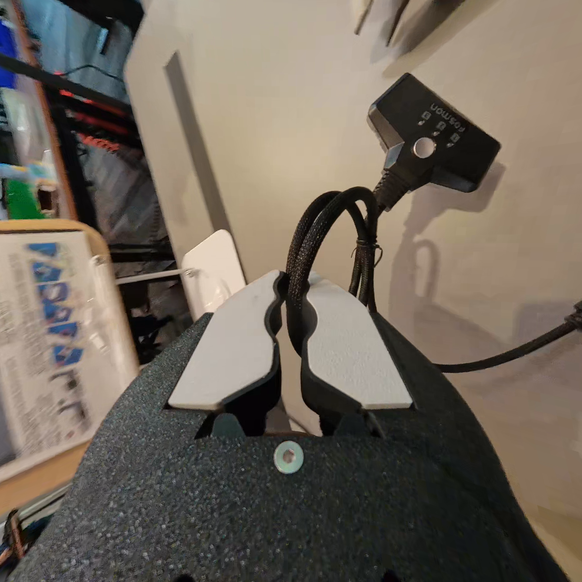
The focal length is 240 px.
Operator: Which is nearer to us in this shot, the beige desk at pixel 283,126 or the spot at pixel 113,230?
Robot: beige desk at pixel 283,126
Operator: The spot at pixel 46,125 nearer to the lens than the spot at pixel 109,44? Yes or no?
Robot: Yes
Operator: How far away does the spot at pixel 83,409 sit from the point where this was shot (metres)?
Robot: 0.318
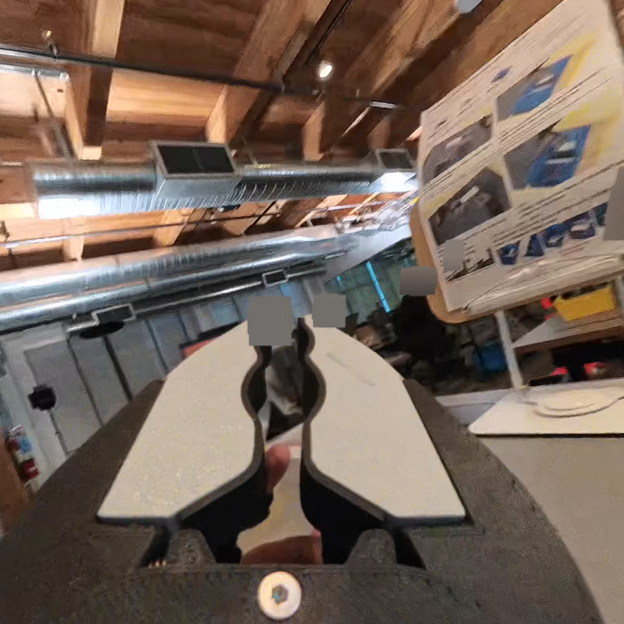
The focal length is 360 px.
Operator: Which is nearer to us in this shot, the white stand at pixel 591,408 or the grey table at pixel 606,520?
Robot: grey table
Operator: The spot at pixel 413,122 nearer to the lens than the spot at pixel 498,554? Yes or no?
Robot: No
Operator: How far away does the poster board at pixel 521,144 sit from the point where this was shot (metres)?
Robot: 0.542
